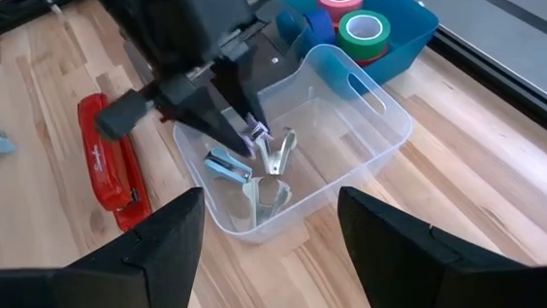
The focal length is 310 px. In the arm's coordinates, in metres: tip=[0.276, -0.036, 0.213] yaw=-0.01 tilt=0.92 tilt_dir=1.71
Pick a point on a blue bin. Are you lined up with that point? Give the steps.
Blue bin: pixel (413, 21)
Spot straight below the gripper: (302, 283)
Gap right in the image ≈ 0.160 m
Gap up in the image ≈ 0.278 m
Image right, in the arm's axes = (cos(yaw), sin(yaw)) = (cos(-0.01), sin(-0.01)) = (1.000, -0.010)
Image up, in the arm's axes = (-sin(yaw), cos(yaw)) = (0.010, 1.000)
Move = gap right × image right + gap up × image up = 0.160 × (1.000, -0.010) + 0.278 × (0.010, 1.000) = (0.163, 0.276) m
Target = tip + move = (0.276, -0.036) + (0.163, 0.276) = (0.439, 0.240) m
Length of the move = √(0.163² + 0.276²) = 0.321 m
Lined up (within 0.02 m)? 0.321 ≥ 0.02, so no
